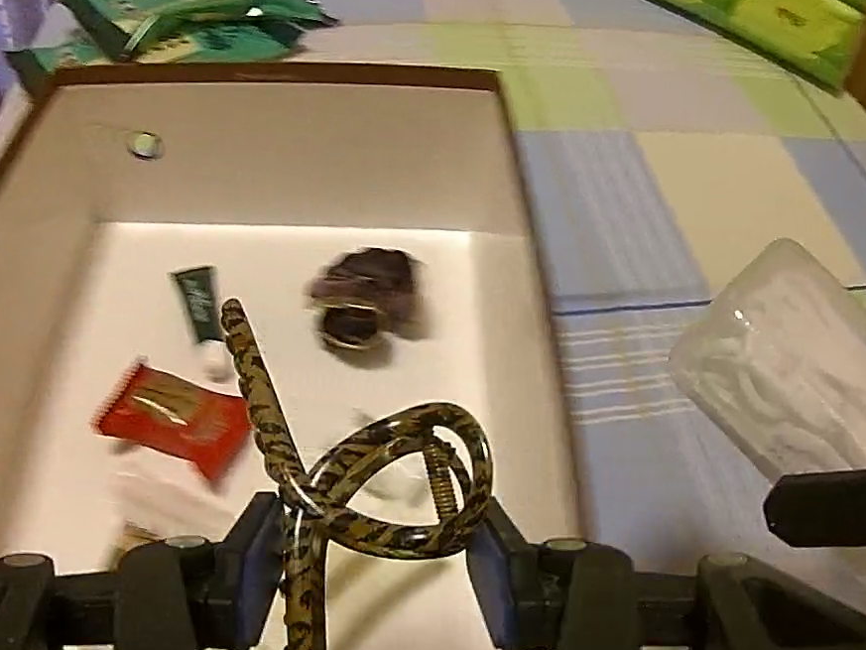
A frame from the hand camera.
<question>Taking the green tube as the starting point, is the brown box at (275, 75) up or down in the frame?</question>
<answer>up</answer>
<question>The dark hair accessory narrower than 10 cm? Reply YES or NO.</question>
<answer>YES</answer>
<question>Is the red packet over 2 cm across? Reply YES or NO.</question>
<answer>YES</answer>
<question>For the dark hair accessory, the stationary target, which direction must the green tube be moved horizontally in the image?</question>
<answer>right</answer>
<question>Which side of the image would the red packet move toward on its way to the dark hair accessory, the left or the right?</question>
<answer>right</answer>
